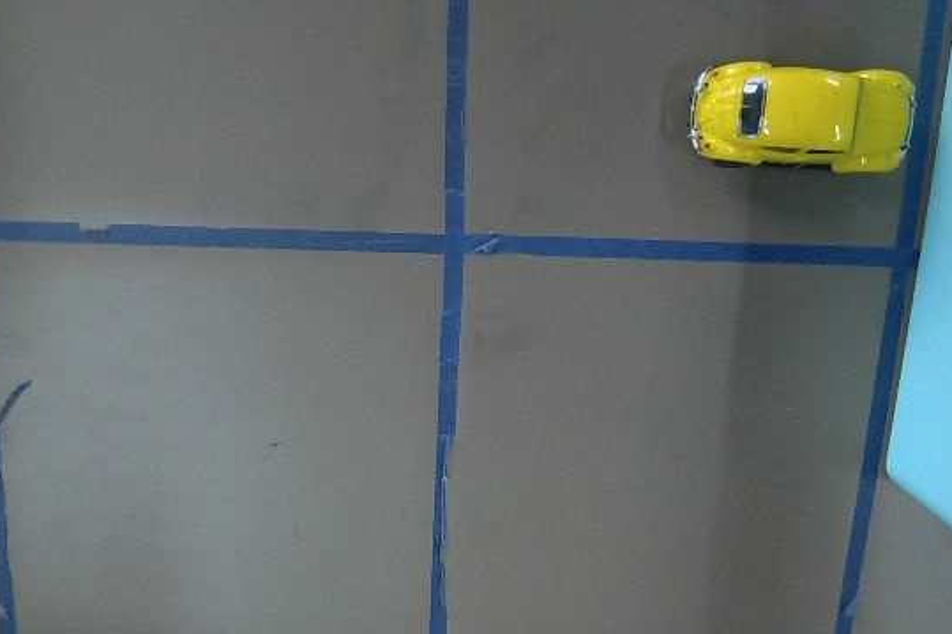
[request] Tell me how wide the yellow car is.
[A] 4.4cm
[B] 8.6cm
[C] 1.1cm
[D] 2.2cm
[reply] A
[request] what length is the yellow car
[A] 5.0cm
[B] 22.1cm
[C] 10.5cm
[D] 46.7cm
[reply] C
